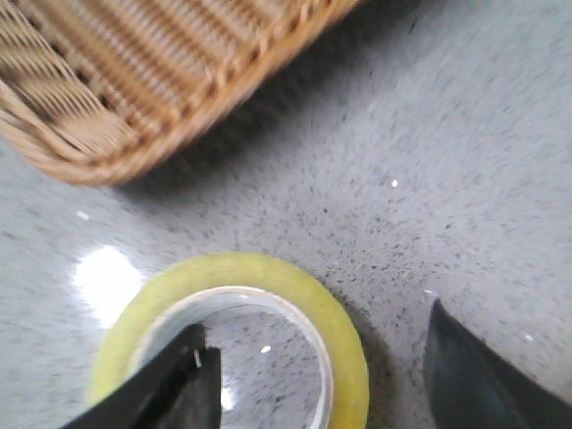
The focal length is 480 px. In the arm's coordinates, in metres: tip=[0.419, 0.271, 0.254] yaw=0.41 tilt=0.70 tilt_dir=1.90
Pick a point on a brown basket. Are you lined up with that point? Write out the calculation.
Brown basket: at (112, 82)
Where the gripper would land, going straight down: (305, 376)
Offset right in the image ≈ -0.100 m
Offset up in the image ≈ 0.147 m
Image right, in the arm's axes = (cos(yaw), sin(yaw)) = (cos(0.41), sin(0.41)) = (0.917, 0.399)
Image up, in the arm's axes = (-sin(yaw), cos(yaw)) = (-0.399, 0.917)
Move = offset right × image right + offset up × image up = -0.100 × (0.917, 0.399) + 0.147 × (-0.399, 0.917) = (-0.150, 0.095) m
New position = tip + move = (0.419, 0.271) + (-0.150, 0.095) = (0.269, 0.366) m
Length of the move = √((-0.150)² + 0.095²) = 0.178 m
Lined up (within 0.02 m)? 0.178 ≥ 0.02, so no
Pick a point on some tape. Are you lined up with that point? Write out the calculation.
Tape: at (232, 269)
Where the gripper would land, going straight down: (305, 376)
Offset right in the image ≈ -0.032 m
Offset up in the image ≈ 0.041 m
Image right, in the arm's axes = (cos(yaw), sin(yaw)) = (cos(0.41), sin(0.41)) = (0.917, 0.399)
Image up, in the arm's axes = (-sin(yaw), cos(yaw)) = (-0.399, 0.917)
Move = offset right × image right + offset up × image up = -0.032 × (0.917, 0.399) + 0.041 × (-0.399, 0.917) = (-0.046, 0.025) m
New position = tip + move = (0.419, 0.271) + (-0.046, 0.025) = (0.373, 0.296) m
Length of the move = √((-0.046)² + 0.025²) = 0.052 m
Lined up (within 0.02 m)? 0.052 ≥ 0.02, so no
